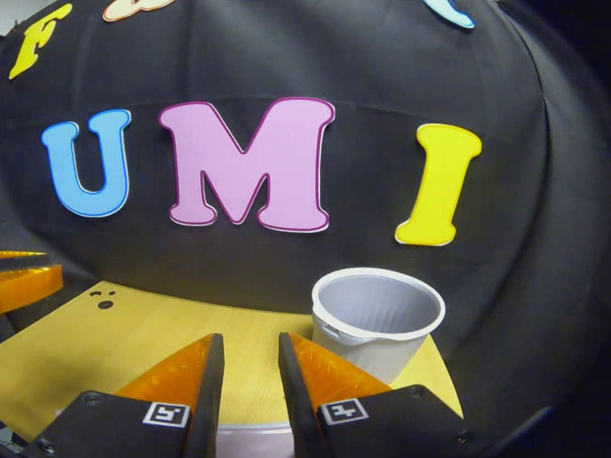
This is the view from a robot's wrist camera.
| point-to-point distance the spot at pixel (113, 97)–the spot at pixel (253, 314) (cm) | 68.9 |
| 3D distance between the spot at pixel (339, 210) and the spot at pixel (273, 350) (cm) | 37.0 |
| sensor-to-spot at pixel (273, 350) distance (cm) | 52.9 |
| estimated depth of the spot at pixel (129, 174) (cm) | 45.8 |
